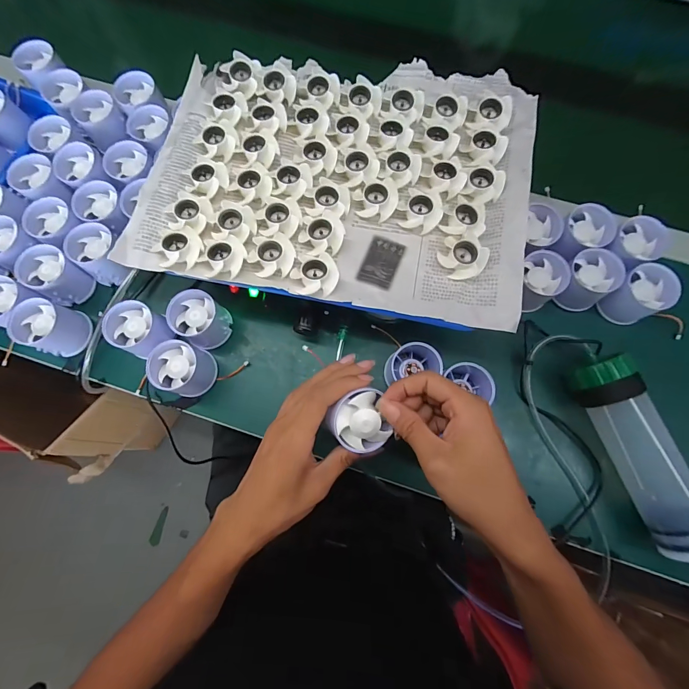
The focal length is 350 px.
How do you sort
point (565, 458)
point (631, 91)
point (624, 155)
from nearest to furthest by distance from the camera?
point (565, 458) → point (631, 91) → point (624, 155)

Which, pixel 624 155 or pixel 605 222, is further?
pixel 624 155

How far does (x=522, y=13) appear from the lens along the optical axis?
746 mm

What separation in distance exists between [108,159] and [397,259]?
368mm

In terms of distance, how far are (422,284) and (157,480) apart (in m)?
2.235

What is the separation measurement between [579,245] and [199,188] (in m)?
0.402

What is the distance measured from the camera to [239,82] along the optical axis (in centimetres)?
37.8

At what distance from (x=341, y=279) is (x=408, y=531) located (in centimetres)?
37.3

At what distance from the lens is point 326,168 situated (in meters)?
0.360

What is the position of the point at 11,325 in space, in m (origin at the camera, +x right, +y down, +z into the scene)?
(-0.354, -0.020, 0.372)

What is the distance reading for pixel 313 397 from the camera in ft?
0.871

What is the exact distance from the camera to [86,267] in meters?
0.393

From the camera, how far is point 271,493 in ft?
0.866

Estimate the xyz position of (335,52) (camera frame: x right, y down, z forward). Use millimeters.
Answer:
(-27, -858, 1028)

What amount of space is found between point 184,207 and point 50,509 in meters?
2.115

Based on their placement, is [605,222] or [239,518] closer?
[239,518]

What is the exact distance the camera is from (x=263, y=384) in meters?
0.404

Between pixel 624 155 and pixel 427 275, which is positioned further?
pixel 624 155

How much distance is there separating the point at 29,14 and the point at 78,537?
83.85 inches

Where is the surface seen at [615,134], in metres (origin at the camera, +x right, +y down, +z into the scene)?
(0.701, -0.542, 0.905)

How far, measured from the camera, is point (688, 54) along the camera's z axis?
70.4 cm

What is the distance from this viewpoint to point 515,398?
39.0cm

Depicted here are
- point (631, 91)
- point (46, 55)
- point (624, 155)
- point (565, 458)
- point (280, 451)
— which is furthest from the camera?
point (624, 155)
